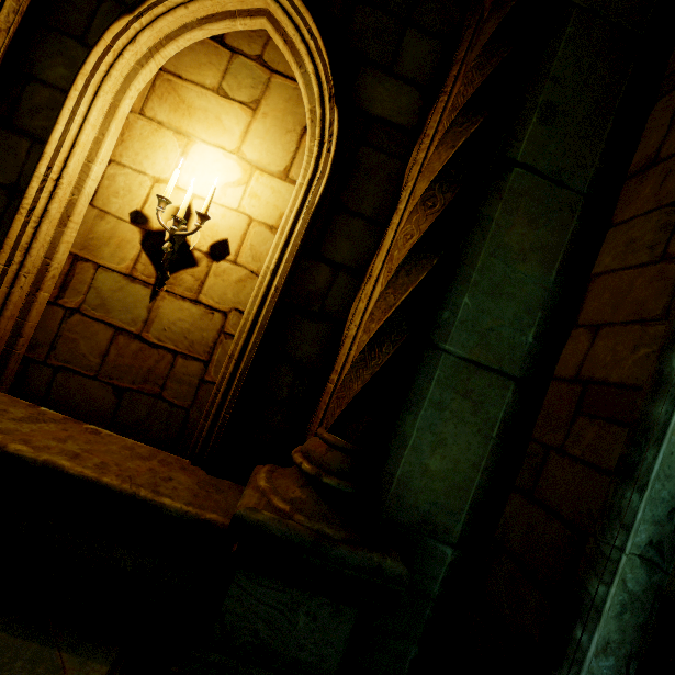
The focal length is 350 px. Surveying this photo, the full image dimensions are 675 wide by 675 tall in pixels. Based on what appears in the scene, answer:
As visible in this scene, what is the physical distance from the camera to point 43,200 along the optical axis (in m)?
2.79

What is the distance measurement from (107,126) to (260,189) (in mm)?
1338

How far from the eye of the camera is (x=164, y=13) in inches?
113

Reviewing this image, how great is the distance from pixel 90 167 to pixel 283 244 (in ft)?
5.71

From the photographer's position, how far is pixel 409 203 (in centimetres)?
292

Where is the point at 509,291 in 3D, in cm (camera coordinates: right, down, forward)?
(120, -32, 245)

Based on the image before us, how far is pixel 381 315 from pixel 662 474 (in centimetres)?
171

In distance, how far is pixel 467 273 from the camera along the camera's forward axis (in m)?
2.43

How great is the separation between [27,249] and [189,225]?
3.99ft

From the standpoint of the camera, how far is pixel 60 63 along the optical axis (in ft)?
9.26

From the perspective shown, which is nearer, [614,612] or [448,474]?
[614,612]

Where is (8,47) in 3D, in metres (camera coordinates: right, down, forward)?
(-2.58, -2.27, 2.77)

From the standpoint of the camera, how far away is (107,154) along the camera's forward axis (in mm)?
3005

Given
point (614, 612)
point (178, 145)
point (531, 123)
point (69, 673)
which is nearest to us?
point (614, 612)

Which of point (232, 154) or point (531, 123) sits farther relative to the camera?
point (232, 154)

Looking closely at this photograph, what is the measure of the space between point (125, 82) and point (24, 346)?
237cm

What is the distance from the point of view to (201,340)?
10.0ft

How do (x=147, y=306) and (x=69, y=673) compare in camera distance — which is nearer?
(x=69, y=673)

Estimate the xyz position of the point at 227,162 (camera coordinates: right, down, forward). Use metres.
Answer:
(-0.97, -1.53, 3.11)

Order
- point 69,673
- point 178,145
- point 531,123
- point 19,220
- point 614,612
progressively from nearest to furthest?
point 614,612 < point 69,673 < point 531,123 < point 19,220 < point 178,145

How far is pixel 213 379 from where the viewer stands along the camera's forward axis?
305 centimetres

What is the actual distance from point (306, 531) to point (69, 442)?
69.9 inches

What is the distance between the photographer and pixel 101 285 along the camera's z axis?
301 centimetres
